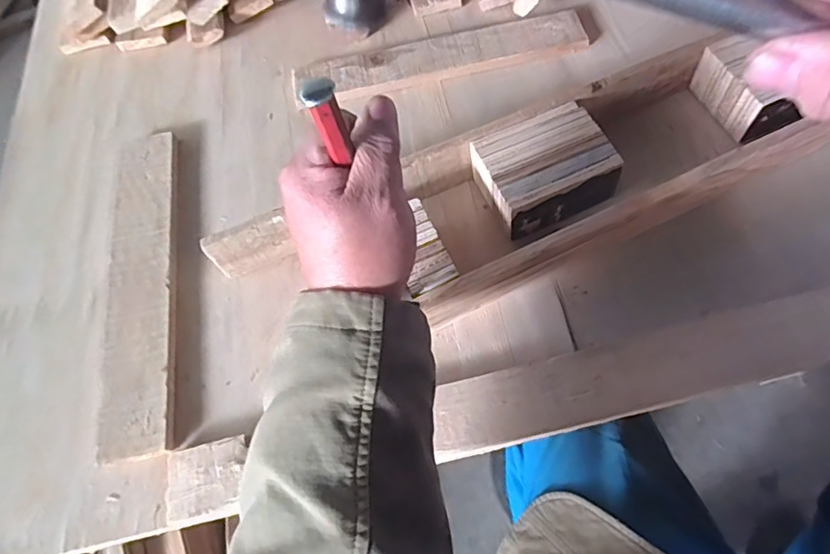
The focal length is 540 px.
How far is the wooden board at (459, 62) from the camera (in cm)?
65.9
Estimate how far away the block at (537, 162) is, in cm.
53.9
